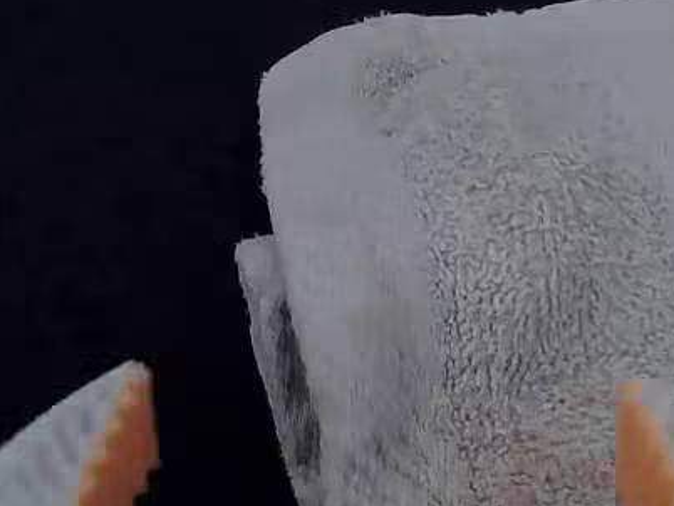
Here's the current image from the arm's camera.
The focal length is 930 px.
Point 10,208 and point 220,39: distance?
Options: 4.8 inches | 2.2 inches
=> 2.2 inches
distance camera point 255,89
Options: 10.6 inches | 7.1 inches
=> 7.1 inches
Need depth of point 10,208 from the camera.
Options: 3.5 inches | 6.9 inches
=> 6.9 inches
